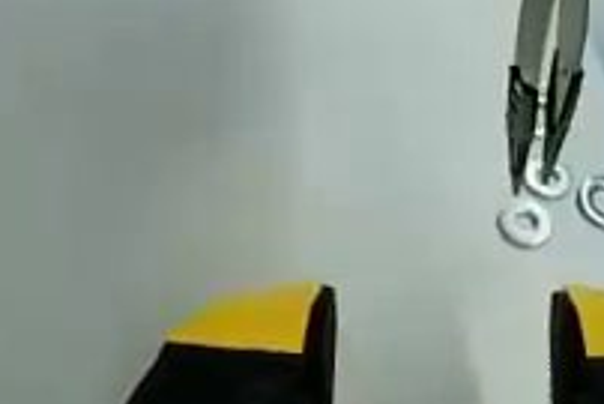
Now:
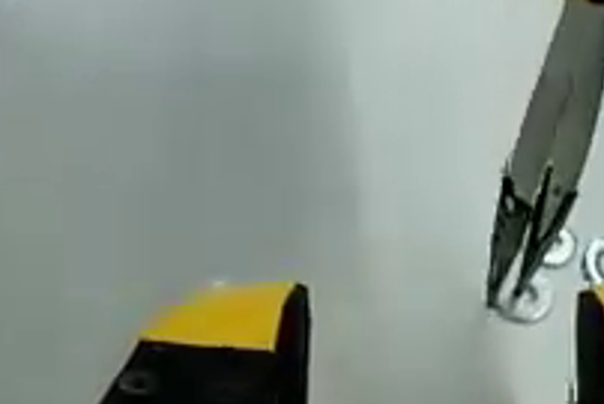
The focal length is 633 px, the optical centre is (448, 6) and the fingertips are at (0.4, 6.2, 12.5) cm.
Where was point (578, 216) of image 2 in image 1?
[573, 149]
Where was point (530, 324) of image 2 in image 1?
[532, 249]
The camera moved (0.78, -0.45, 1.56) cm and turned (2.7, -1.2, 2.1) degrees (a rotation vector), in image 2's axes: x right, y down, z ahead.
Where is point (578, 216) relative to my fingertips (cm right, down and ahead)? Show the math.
Match in image 1: (573, 149)
Lens distortion: too large to triangulate
Estimated depth: about 17.6 cm
Right of the camera: about 3.8 cm
Down from the camera: about 6.2 cm
Offset = (right, down, depth) - fingertips = (3.8, 6.2, 17.6) - (0.4, 6.2, 12.5) = (3.4, 0.0, 5.1) cm
Between the fingers? no
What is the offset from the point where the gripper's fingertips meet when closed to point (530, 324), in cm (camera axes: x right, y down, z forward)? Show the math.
Match in image 1: (532, 249)
Lens distortion: too large to triangulate
Estimated depth: about 14.6 cm
Right of the camera: about 2.1 cm
Down from the camera: about 8.1 cm
Offset = (right, down, depth) - fingertips = (2.1, 8.1, 14.6) - (0.4, 6.2, 12.5) = (1.7, 1.9, 2.1) cm
Between the fingers? no
